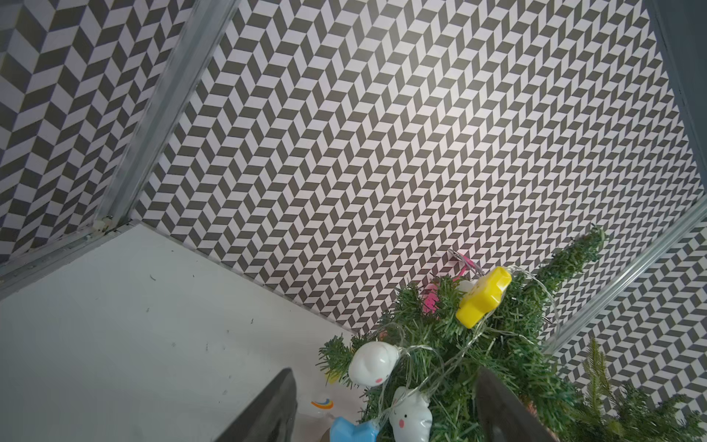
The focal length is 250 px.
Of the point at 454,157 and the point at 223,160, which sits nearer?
the point at 223,160

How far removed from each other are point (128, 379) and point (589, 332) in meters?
1.133

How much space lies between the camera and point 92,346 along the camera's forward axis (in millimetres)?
287

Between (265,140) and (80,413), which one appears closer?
(80,413)

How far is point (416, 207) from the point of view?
1.869 feet

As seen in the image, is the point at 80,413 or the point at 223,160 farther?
the point at 223,160

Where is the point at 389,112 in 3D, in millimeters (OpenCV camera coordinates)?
(53, -207, 479)

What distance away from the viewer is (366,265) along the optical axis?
0.604 m

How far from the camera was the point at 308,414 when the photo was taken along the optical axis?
1.343ft

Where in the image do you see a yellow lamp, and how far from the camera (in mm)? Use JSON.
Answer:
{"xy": [483, 297], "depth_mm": 201}

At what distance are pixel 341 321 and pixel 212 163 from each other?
0.456 m

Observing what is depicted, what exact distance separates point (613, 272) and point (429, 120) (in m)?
0.779

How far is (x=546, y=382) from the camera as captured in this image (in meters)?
0.195

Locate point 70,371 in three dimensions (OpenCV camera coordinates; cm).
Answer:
(-30.9, 14.3, 26.1)

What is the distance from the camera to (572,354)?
80.3cm

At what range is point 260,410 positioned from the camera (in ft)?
0.226

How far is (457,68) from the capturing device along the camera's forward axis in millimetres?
474

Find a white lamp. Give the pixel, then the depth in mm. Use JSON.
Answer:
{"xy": [373, 364], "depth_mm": 190}

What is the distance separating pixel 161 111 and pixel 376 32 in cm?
38.0
